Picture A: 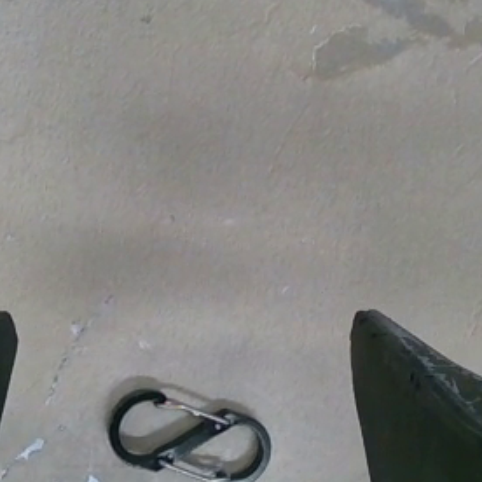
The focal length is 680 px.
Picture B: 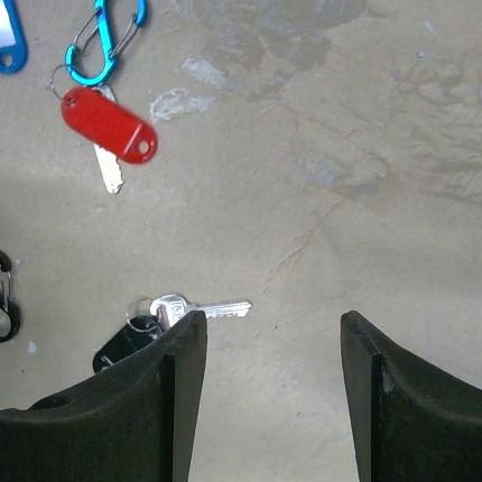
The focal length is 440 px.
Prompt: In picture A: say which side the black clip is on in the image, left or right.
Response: Left.

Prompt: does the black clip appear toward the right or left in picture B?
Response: Left.

